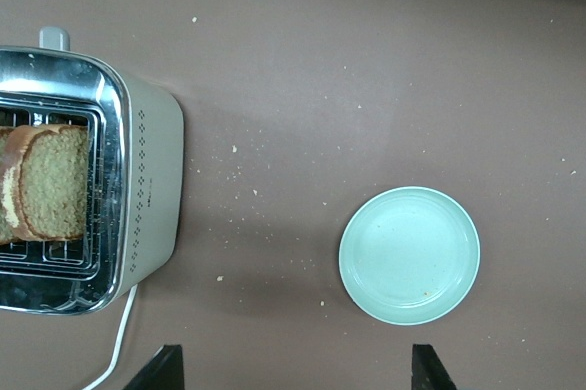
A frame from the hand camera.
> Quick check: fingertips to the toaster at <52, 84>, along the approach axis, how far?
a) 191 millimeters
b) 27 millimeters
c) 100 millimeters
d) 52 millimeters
a) 191 millimeters
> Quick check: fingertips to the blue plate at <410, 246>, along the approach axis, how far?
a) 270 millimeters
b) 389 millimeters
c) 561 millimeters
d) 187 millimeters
b) 389 millimeters
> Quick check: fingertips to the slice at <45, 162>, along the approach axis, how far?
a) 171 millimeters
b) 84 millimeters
a) 171 millimeters
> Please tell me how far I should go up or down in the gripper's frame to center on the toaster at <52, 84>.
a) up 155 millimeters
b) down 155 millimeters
a) up 155 millimeters
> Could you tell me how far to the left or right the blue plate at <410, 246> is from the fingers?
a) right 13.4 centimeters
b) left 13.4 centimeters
a) right 13.4 centimeters
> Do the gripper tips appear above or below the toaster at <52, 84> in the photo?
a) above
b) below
b) below
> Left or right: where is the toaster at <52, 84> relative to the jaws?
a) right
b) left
b) left
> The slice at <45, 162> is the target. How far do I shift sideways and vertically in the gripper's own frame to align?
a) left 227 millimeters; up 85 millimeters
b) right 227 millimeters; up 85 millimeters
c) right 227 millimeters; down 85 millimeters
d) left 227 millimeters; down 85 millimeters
a) left 227 millimeters; up 85 millimeters
